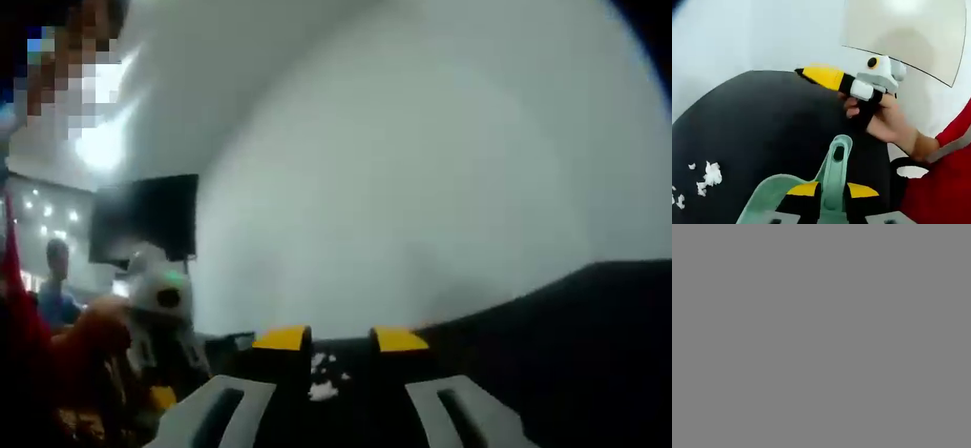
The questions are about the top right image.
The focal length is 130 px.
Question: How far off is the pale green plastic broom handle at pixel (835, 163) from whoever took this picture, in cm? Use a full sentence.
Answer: The distance from the camera to the pale green plastic broom handle at pixel (835, 163) is 12.6 centimeters.

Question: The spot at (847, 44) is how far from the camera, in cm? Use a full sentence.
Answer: Along the camera's viewing axis, the spot at (847, 44) is 46.1 centimeters out.

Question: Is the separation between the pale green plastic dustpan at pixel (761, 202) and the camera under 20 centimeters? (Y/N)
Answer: Y

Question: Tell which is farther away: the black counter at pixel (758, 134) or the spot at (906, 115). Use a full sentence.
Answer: Between the spot at (906, 115) and the black counter at pixel (758, 134), the one that lies farther from the camera is the spot at (906, 115).

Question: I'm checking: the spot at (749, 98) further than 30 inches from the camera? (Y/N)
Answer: N

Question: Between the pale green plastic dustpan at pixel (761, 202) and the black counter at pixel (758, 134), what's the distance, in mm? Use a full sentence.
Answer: In the real scene, the pale green plastic dustpan at pixel (761, 202) and the black counter at pixel (758, 134) are separated by 137 millimeters, point to point.

